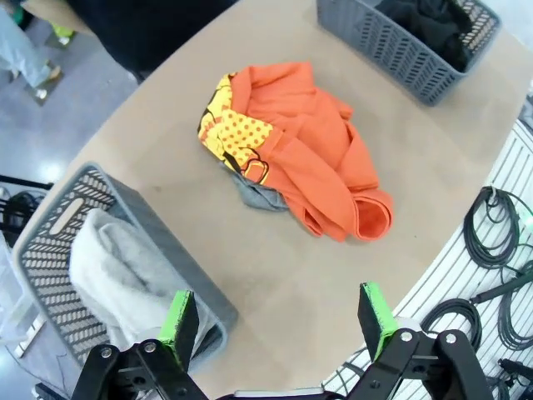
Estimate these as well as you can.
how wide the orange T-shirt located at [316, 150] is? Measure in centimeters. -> 16.6 cm
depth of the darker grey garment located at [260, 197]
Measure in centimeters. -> 44.4 cm
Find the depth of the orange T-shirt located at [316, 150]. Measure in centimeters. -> 39.6 cm
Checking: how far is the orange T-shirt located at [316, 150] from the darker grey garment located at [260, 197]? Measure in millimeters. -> 110 mm
